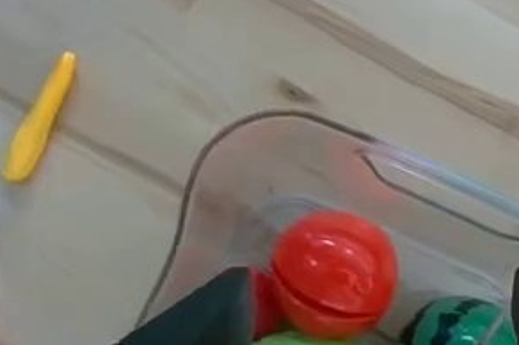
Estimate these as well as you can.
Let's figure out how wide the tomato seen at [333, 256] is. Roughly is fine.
Roughly 2 in.
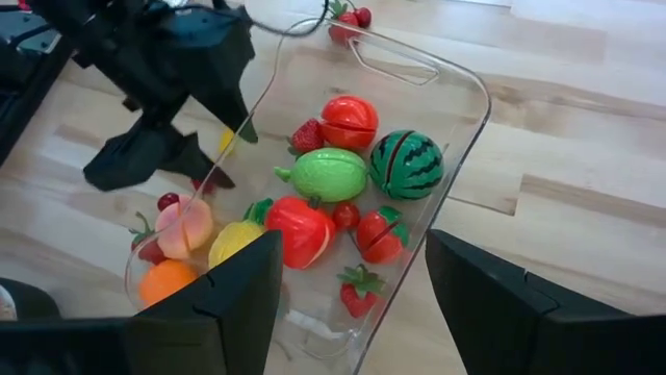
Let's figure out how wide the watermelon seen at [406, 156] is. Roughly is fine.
Roughly 2 in.
